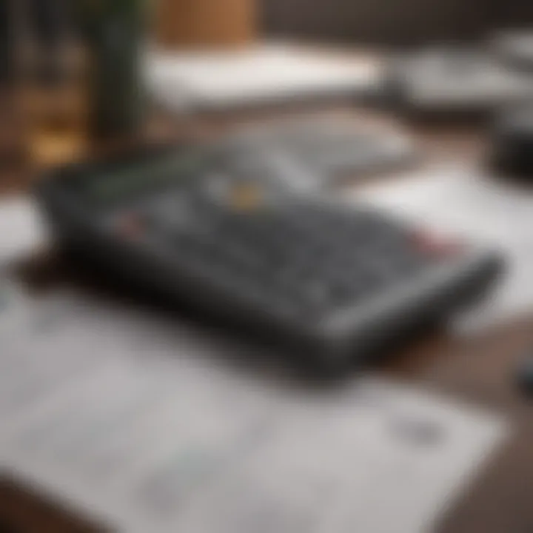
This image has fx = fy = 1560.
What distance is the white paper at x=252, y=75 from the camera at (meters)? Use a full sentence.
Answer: The white paper at x=252, y=75 has a depth from the camera of 1.49 m.
